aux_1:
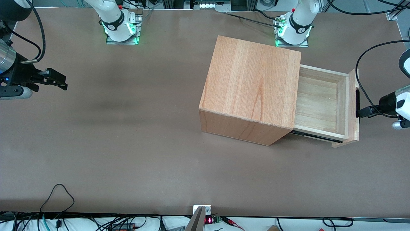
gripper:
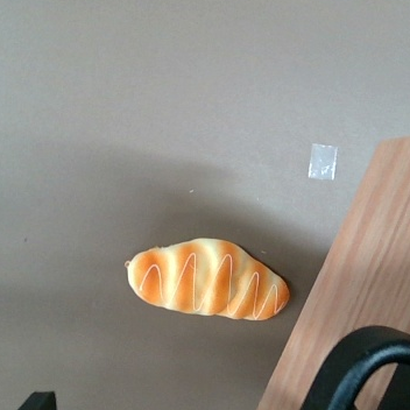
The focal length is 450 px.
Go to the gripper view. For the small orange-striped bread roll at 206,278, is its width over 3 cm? Yes
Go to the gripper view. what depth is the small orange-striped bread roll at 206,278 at 34.7 cm from the camera.
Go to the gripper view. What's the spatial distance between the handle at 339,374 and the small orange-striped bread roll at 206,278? Roughly 23.2 cm.
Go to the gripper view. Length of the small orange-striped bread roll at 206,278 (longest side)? My estimate is 13.6 cm.
